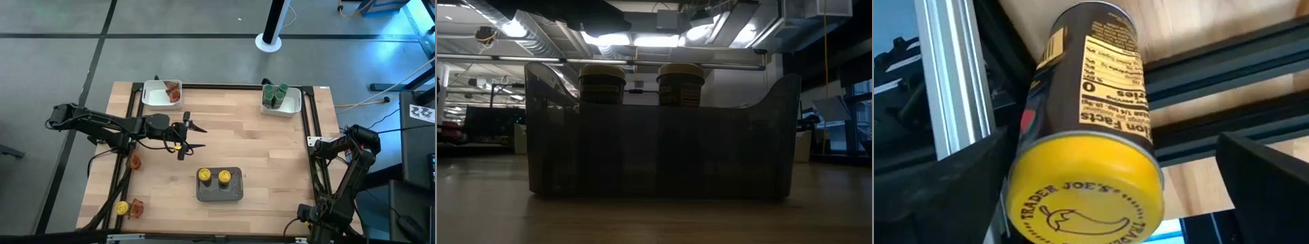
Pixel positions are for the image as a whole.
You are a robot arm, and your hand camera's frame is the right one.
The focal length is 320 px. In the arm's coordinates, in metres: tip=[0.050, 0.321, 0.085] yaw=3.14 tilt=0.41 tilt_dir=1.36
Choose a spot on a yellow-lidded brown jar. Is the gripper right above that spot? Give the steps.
Yellow-lidded brown jar: at (1087, 141)
Where the gripper would land: (1117, 144)
Error right in the image ≈ -0.010 m
Error up in the image ≈ 0.013 m
Image right, in the arm's axes = (cos(yaw), sin(yaw)) = (cos(3.14), sin(3.14)) = (-1.000, 0.002)
Image up, in the arm's axes = (-sin(yaw), cos(yaw)) = (-0.002, -1.000)
Move = error right × image right + error up × image up = -0.010 × (-1.000, 0.002) + 0.013 × (-0.002, -1.000) = (0.010, -0.013) m
New position = tip + move = (0.050, 0.321) + (0.010, -0.013) = (0.060, 0.308) m
Distance to move = √(0.010² + (-0.013)²) = 0.016 m
Lined up (within 0.02 m)? 0.016 < 0.02, so yes
